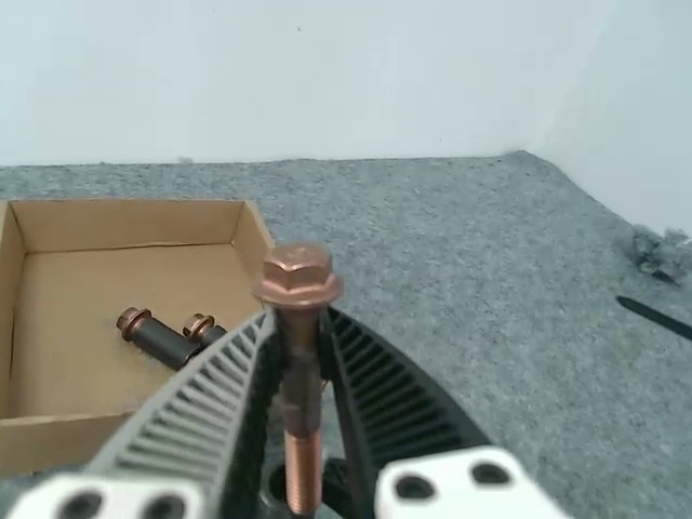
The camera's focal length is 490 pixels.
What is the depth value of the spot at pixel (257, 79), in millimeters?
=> 427 millimetres
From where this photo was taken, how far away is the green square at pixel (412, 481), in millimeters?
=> Green square not found
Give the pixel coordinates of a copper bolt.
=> (297, 283)
